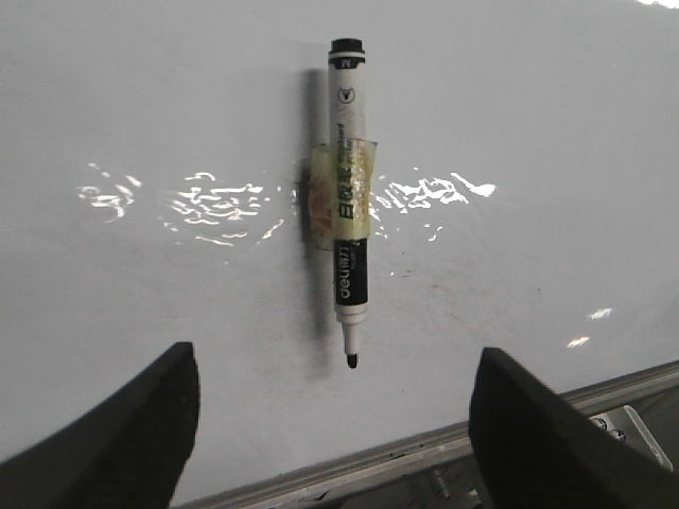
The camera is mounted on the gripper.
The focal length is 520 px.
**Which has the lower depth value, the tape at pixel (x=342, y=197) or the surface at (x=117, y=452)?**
surface at (x=117, y=452)

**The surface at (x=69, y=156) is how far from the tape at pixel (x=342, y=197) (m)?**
0.101

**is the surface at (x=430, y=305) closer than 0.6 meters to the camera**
yes

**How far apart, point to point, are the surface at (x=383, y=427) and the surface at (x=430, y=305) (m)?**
0.065

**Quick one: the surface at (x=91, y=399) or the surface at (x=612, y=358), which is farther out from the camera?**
surface at (x=612, y=358)

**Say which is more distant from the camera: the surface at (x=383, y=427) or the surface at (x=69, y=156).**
surface at (x=383, y=427)

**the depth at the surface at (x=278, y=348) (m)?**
0.233

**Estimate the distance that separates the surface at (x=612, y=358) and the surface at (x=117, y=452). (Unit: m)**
0.341

